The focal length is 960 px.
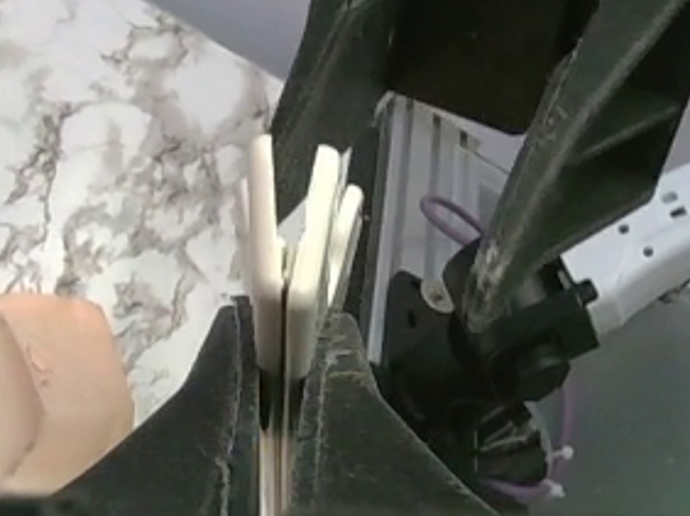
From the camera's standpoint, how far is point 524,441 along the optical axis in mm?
625

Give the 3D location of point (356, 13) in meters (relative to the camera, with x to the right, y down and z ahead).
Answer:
(0.002, -0.052, 0.200)

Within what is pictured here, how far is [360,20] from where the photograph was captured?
0.205 m

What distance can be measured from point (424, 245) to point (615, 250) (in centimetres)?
22.9

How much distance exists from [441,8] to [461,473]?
0.420m

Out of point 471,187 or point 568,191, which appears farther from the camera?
point 471,187

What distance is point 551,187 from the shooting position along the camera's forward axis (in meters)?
0.183

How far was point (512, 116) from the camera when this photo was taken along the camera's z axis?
0.245 m

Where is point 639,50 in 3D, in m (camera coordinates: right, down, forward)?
(0.057, -0.040, 0.184)

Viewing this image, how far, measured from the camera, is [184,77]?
0.699m

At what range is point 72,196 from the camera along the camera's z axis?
0.568 metres

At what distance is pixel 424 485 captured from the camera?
84 mm

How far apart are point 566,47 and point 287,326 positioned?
135mm

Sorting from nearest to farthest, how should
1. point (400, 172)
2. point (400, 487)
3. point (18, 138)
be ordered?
1. point (400, 487)
2. point (18, 138)
3. point (400, 172)

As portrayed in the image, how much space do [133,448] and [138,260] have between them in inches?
19.12

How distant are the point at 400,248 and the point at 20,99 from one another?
0.949ft

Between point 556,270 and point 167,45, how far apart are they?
0.349m

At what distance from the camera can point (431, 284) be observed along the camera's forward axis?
70.0cm

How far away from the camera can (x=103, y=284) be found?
543 mm

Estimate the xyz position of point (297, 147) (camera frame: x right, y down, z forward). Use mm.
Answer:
(-10, -23, 196)

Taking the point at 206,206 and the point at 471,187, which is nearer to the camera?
the point at 206,206

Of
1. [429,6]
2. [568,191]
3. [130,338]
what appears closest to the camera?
[568,191]

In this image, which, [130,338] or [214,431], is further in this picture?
[130,338]
